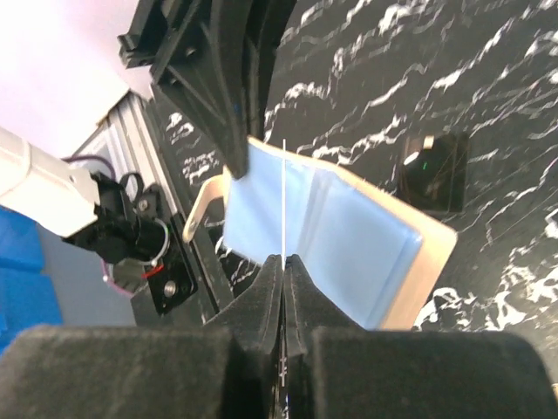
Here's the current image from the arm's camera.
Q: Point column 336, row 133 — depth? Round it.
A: 18 inches
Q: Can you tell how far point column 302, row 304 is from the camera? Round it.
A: 4 inches
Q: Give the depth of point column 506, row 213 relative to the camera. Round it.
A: 13 inches
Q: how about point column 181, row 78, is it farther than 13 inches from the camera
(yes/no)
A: no
